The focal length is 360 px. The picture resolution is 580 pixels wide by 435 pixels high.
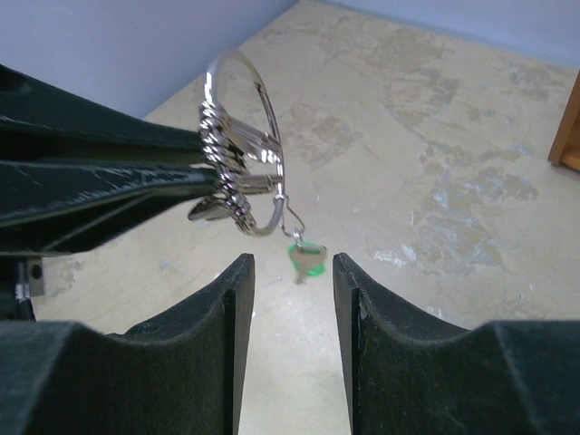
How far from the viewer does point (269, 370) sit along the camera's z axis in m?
0.34

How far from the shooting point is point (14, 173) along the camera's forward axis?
0.309ft

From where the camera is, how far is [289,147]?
1.639 feet

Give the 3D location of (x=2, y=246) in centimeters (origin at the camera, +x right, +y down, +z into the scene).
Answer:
(-9.3, 0.8, 11.2)

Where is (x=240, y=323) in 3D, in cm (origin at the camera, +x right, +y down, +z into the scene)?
(-1.6, 3.0, 10.6)

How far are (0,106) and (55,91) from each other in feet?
0.05

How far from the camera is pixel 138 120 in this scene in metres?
0.12

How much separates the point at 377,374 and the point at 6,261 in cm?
14.3

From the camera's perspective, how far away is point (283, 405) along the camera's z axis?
1.043 ft

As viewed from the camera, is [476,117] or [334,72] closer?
[476,117]

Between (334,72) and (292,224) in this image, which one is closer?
(292,224)

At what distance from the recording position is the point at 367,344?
0.08m

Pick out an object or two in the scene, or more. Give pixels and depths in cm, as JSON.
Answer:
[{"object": "green key", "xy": [306, 258], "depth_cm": 39.3}]

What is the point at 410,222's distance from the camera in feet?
1.24

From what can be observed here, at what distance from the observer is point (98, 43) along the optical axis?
601mm

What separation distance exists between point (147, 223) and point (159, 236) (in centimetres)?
4.0

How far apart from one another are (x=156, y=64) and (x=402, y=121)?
0.49m

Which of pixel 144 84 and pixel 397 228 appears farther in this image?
pixel 144 84
